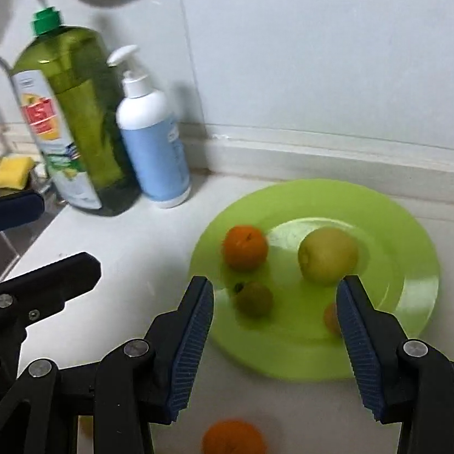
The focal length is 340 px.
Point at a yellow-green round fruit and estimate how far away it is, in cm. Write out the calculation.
Pixel: (329, 252)
Endpoints: (298, 256), (358, 256)
Size in the image = 358 − 298 = 60 px
Real size ≈ 4.9 cm
Depth = focal length × real size ÷ size in the image = 340 × 4.9 ÷ 60 = 27.8 cm
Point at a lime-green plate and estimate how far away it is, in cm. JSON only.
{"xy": [289, 344], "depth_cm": 23.7}
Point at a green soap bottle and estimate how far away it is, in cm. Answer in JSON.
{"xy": [70, 94], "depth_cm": 27.9}
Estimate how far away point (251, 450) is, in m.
0.160
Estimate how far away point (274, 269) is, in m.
0.301
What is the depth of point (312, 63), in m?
0.319
